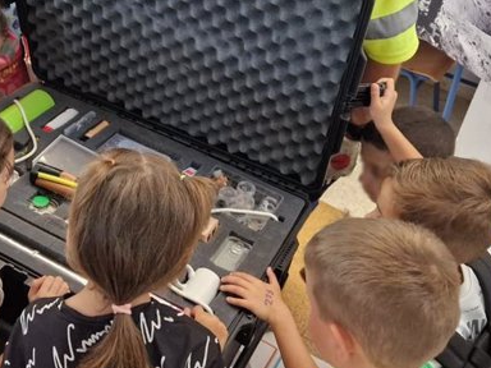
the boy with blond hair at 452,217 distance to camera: 4ft
